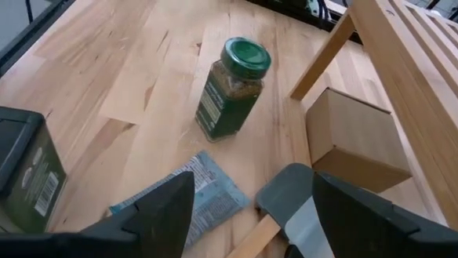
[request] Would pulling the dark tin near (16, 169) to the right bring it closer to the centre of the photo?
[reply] yes
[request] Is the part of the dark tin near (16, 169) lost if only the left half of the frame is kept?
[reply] no
